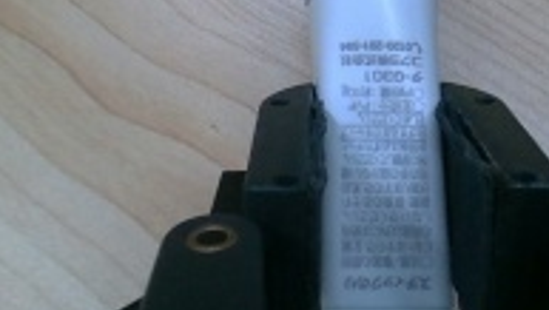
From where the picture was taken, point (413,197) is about 0.08 meters away.
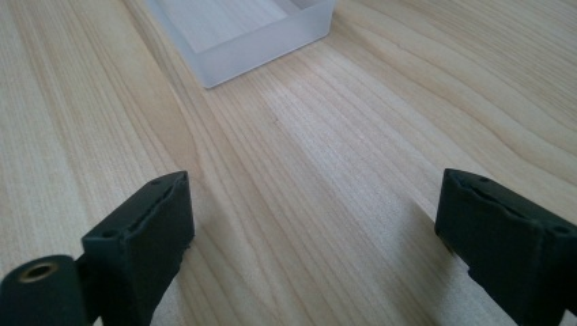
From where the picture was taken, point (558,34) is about 0.15 meters away.
